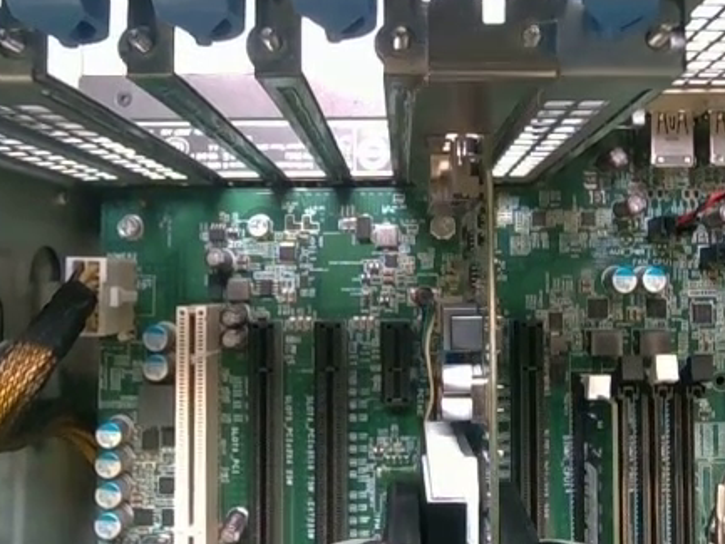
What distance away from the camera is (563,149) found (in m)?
0.158

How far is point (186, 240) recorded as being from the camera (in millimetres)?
216

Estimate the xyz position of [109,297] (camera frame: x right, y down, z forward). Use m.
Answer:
(-0.073, 0.007, 0.196)

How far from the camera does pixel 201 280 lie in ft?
0.708

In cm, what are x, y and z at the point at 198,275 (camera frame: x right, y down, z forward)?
(-5.3, 0.1, 21.6)

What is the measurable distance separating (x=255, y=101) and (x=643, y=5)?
7.1 centimetres

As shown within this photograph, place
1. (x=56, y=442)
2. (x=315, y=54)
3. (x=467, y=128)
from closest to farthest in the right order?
(x=315, y=54), (x=467, y=128), (x=56, y=442)

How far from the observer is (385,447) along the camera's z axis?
210mm

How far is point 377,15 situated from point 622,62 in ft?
0.129

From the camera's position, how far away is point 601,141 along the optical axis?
0.650 ft

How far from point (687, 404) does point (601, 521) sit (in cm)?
4.6

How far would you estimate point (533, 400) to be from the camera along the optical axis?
8.06 inches

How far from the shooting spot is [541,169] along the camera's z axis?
0.185 metres

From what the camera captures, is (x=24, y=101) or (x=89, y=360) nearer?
(x=24, y=101)

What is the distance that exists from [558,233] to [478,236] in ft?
0.094

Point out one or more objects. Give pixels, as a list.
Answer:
- gpu [457,342]

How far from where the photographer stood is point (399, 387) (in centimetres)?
20.4
